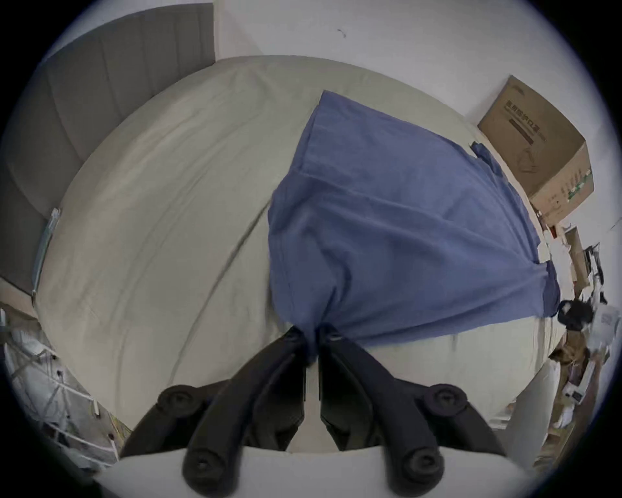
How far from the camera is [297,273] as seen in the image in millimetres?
137

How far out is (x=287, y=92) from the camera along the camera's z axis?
27.6cm

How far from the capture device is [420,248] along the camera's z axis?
153 mm

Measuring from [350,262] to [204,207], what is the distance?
14.0 centimetres

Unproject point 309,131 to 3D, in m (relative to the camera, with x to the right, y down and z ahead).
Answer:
(-0.002, -0.159, 0.214)

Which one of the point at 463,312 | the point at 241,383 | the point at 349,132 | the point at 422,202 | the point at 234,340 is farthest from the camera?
the point at 349,132

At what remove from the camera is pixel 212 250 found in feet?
0.45

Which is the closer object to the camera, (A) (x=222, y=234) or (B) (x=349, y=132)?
(A) (x=222, y=234)

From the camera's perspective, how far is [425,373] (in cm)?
11.8

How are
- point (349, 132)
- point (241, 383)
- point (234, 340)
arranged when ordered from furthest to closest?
point (349, 132) → point (234, 340) → point (241, 383)

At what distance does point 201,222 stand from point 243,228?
4.2cm

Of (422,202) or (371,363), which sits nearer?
(371,363)

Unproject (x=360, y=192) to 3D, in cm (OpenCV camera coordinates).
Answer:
(4.8, -5.7, 17.4)

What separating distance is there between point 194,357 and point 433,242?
0.752ft

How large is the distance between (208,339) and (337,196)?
162 millimetres

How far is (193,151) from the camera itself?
0.588 ft

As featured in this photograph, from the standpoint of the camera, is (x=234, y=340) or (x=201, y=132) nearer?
(x=234, y=340)

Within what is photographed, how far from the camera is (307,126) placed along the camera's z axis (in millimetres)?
219

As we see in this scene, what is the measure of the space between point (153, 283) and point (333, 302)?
151 mm

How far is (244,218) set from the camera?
0.496 feet

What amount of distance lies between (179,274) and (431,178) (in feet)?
0.99

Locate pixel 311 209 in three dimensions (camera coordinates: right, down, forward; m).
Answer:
(0.000, -0.035, 0.159)

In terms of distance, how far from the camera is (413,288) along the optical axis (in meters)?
0.14
